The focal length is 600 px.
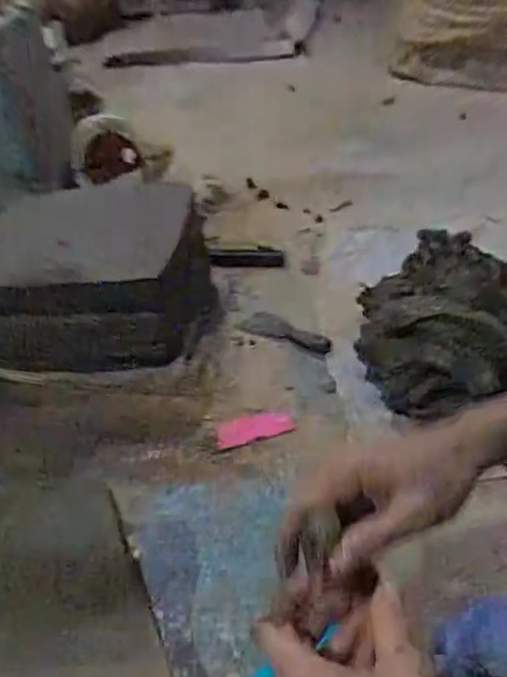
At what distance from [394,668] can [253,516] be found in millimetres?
440

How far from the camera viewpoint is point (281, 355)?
95.9cm

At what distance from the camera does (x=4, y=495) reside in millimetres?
620

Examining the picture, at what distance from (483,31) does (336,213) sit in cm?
97.8

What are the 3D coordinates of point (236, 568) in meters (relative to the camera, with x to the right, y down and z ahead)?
(-0.019, 0.264, 0.652)

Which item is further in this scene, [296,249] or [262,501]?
[296,249]

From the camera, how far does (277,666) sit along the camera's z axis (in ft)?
0.941

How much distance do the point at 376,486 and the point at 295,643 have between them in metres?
0.459

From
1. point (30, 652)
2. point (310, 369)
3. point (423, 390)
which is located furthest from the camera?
point (310, 369)

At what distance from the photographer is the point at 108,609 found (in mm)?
595

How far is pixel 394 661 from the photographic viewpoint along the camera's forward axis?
0.907 ft

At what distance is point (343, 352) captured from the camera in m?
0.949

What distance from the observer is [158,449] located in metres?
0.821

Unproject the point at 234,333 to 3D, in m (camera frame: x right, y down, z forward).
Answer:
(-0.032, -0.005, 1.015)

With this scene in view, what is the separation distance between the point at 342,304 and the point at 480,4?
1.057 m

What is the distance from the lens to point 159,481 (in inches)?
31.01

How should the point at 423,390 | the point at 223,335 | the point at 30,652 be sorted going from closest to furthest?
the point at 30,652
the point at 423,390
the point at 223,335

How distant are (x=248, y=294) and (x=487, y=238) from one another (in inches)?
20.16

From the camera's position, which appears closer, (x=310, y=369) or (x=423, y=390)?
(x=423, y=390)

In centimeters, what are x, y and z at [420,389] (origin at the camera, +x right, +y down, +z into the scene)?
(22.5, 7.0, 80.0)

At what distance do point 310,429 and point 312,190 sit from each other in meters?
1.020

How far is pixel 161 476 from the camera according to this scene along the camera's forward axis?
2.612 ft

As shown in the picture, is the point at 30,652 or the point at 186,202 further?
the point at 186,202
